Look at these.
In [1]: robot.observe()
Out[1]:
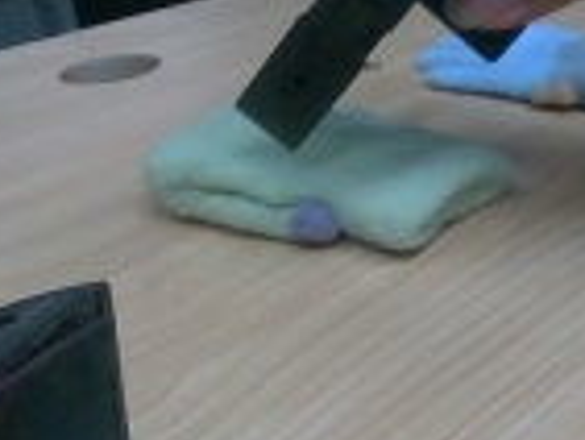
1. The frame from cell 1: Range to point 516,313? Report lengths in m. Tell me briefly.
I'd say 0.238 metres.
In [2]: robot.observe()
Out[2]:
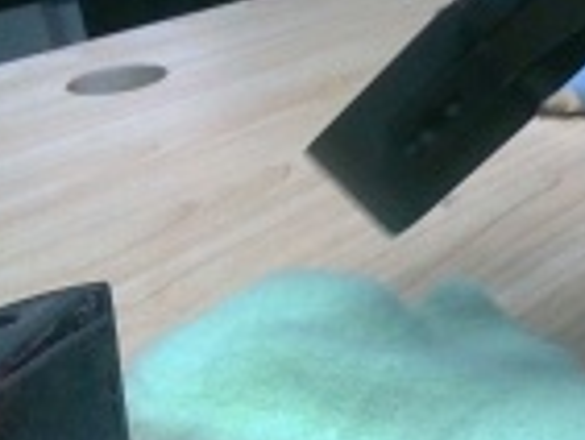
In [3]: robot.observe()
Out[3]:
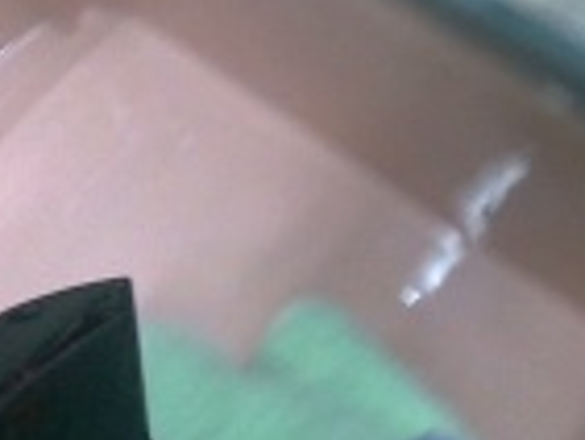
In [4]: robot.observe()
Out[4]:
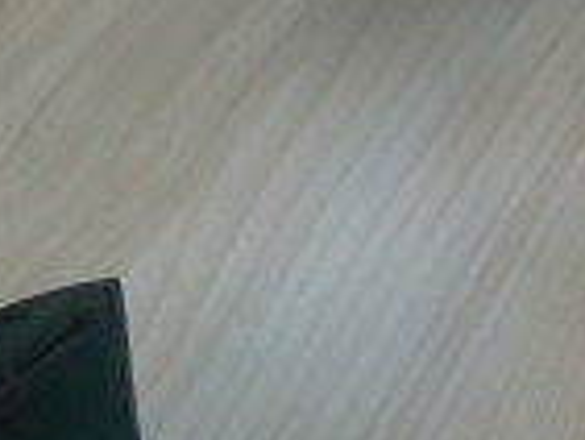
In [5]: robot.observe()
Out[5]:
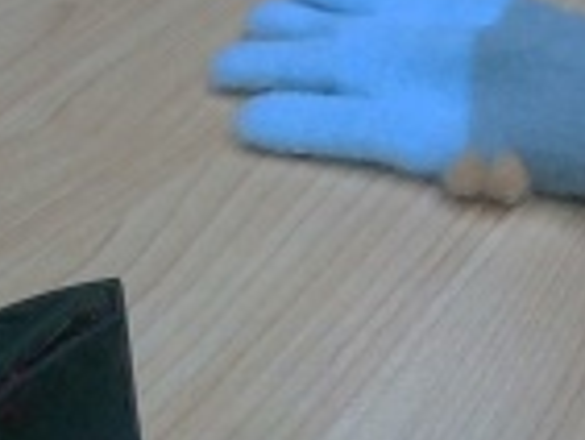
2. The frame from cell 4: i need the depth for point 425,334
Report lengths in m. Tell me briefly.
Maybe 0.191 metres.
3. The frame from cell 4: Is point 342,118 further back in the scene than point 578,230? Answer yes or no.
yes
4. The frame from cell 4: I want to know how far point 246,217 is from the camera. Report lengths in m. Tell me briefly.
0.218 metres from the camera.
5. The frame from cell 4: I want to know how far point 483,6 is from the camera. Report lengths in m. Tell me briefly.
Point 483,6 sits about 0.248 metres away.
